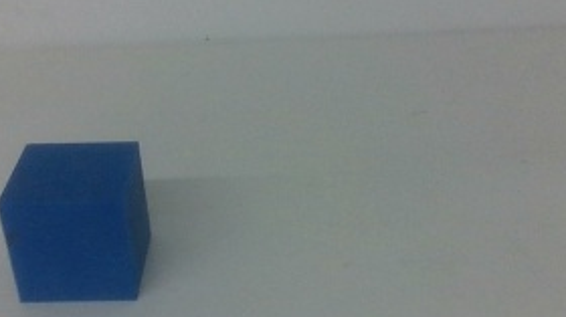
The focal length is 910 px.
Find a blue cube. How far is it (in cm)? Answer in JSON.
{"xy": [71, 200], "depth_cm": 36.4}
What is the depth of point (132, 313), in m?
0.386
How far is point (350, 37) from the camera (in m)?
0.634
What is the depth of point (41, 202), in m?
0.365
